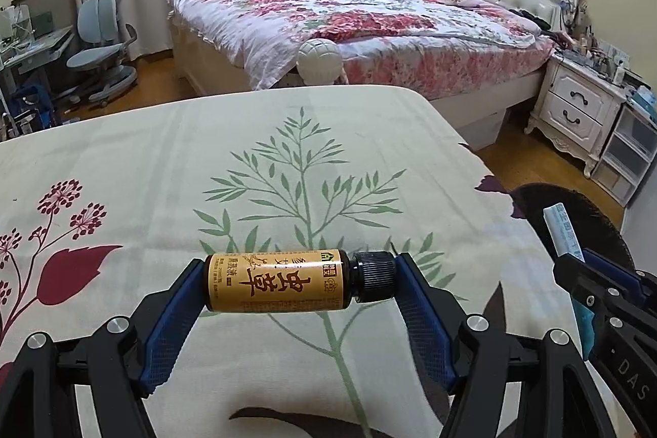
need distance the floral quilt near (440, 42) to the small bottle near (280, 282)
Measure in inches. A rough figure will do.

Straight line: 36 inches.

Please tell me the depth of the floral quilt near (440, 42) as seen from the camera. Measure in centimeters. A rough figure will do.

Around 79 centimeters.

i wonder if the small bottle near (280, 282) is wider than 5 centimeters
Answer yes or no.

no

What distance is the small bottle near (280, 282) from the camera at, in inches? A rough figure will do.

Close to 4 inches.

